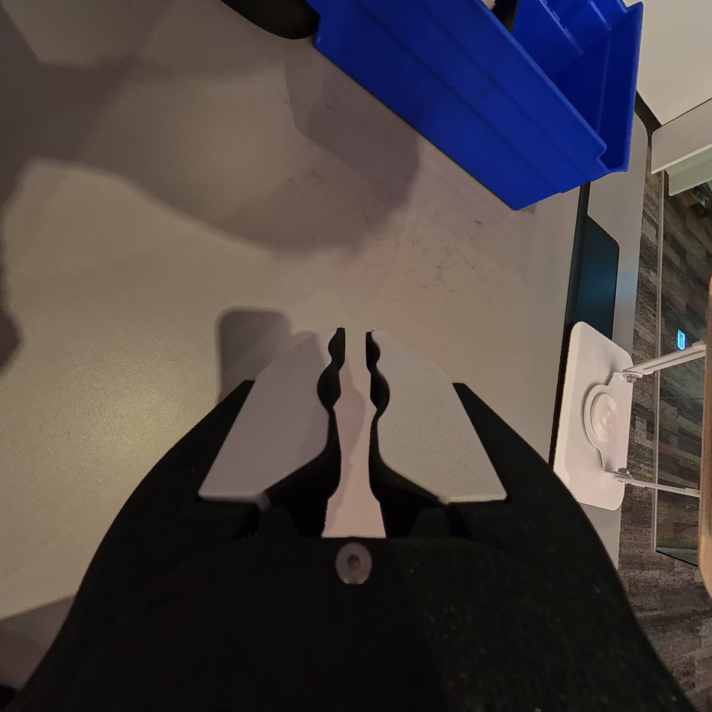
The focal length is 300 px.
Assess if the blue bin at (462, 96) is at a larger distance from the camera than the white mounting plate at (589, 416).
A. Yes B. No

B

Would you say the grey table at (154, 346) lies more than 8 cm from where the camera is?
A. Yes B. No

A

